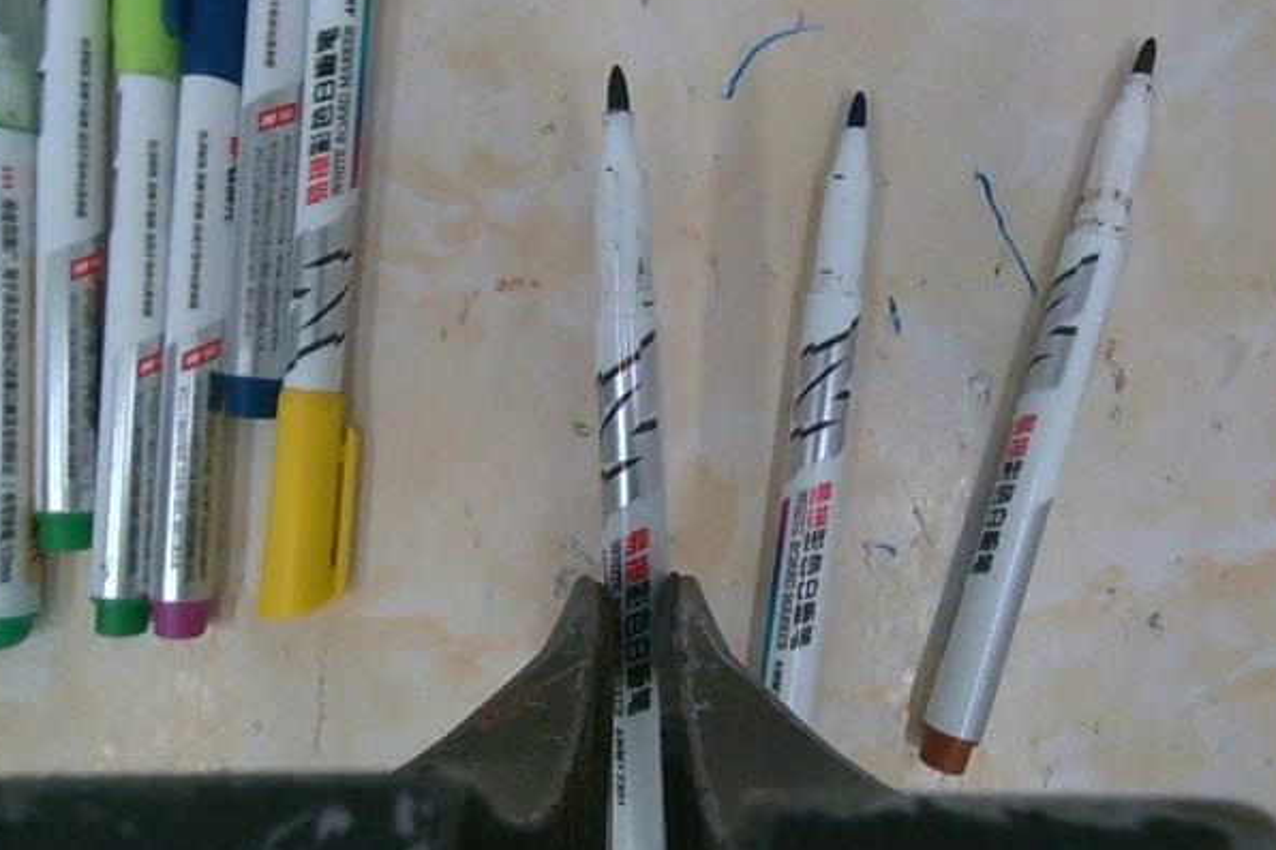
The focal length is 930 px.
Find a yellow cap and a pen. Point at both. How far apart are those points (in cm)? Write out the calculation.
Yellow cap: pixel (320, 446), depth ≈ 16.5 cm
Pen: pixel (1045, 418), depth ≈ 16.3 cm
Difference across the image ≈ 12.9 cm
Depth difference = 16.5 − 16.3 = 0.2 cm
Total distance = √(difference across the image² + depth difference²) = √(12.9² + 0.2²) = 12.9 cm
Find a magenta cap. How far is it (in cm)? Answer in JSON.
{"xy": [180, 617], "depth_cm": 16.7}
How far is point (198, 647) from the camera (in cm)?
17.6
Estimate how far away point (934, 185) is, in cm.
16.9
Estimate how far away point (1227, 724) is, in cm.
17.6
